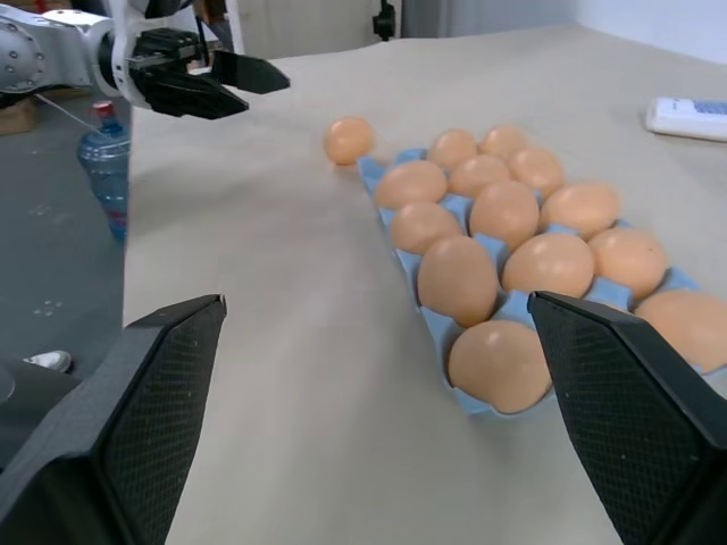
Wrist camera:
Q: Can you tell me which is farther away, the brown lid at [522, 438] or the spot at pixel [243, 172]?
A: This photo doesn't show any brown lid.
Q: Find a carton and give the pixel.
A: [400, 258]
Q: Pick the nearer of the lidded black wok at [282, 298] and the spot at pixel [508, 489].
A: This image doesn't seem to have a lidded black wok in it.
